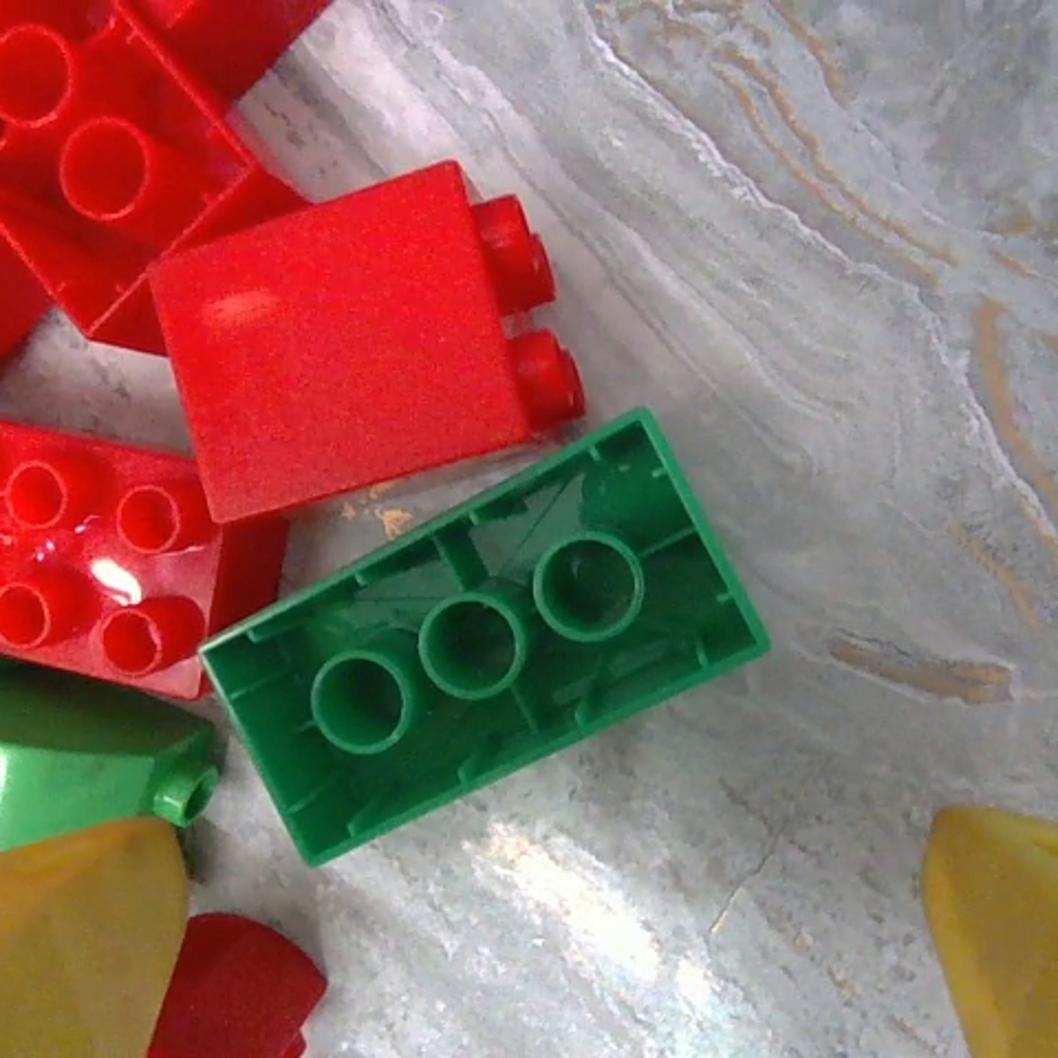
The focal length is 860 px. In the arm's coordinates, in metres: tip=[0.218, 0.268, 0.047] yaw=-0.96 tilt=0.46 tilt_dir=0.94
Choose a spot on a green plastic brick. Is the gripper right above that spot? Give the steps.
Green plastic brick: pixel (574, 596)
Going straight down, the gripper lands at: (588, 771)
Gap right in the image ≈ 0.000 m
Gap up in the image ≈ 0.027 m
Image right, in the arm's axes = (cos(yaw), sin(yaw)) = (cos(-0.96), sin(-0.96)) = (0.574, -0.819)
Image up, in the arm's axes = (-sin(yaw), cos(yaw)) = (0.819, 0.574)
Move = gap right × image right + gap up × image up = 0.000 × (0.574, -0.819) + 0.027 × (0.819, 0.574) = (0.022, 0.015) m
New position = tip + move = (0.218, 0.268) + (0.022, 0.015) = (0.240, 0.283) m
Distance to move = √(0.022² + 0.015²) = 0.027 m
Lined up (within 0.02 m)? 0.027 ≥ 0.02, so no
